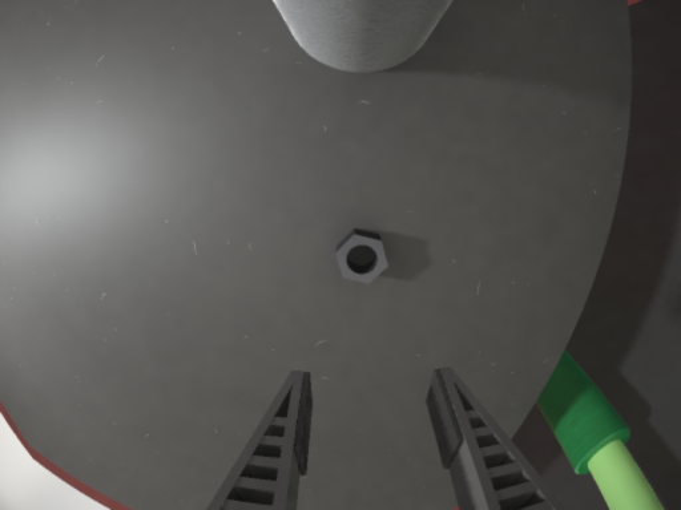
Is the point at (x=548, y=361) farther from the camera than the nut at (x=365, y=270)? Answer yes or no. -> Yes
Out of the point at (x=137, y=162) and the point at (x=188, y=32), which is closer in? -> The point at (x=188, y=32)
Is it the point at (x=476, y=98) or the point at (x=133, y=492) that's farther from the camera? -> The point at (x=133, y=492)
Give me the depth of the point at (x=57, y=68). -> 6 inches
Checking: how far is the point at (x=423, y=8) from my camera right now? -> 3 inches
how far the point at (x=133, y=492) from the nut at (x=365, y=270) -> 23 inches
